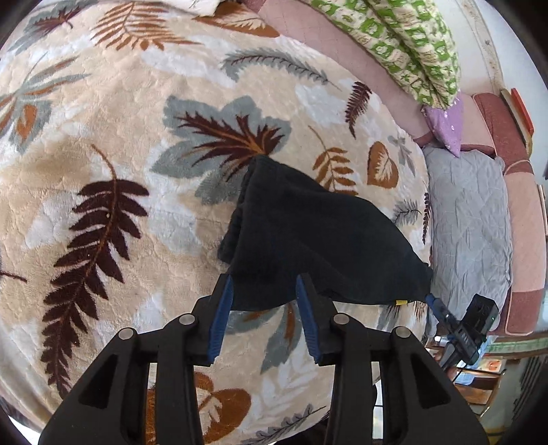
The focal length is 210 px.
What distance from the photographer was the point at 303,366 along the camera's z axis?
0.678 ft

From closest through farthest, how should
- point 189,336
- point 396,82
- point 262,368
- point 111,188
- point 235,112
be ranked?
point 189,336
point 111,188
point 262,368
point 235,112
point 396,82

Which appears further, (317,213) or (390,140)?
(390,140)

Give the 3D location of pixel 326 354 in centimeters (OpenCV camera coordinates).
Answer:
(2.3, 4.7, 6.4)

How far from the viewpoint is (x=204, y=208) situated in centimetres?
17.4

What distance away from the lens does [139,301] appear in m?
0.13

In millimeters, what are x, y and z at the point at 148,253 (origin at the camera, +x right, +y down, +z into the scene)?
(-88, 21, 144)

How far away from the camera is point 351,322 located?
73 millimetres

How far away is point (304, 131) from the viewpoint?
257 mm

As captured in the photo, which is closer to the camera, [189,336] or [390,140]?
[189,336]

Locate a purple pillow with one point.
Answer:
(444, 126)

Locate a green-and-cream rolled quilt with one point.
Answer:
(404, 37)

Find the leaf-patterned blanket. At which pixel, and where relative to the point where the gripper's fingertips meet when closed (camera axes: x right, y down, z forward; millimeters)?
(113, 143), offset (-125, -103, 2)

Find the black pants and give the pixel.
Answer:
[318, 236]

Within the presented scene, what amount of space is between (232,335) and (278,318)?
0.05 meters

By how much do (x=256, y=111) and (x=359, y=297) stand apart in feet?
0.90

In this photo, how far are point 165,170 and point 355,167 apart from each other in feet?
0.92

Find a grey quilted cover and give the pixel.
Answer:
(470, 218)

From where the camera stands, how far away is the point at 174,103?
6.59 inches

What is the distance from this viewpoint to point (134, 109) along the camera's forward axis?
14.4cm

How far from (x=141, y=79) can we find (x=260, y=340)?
0.29m

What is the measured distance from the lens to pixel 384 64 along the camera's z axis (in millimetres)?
292
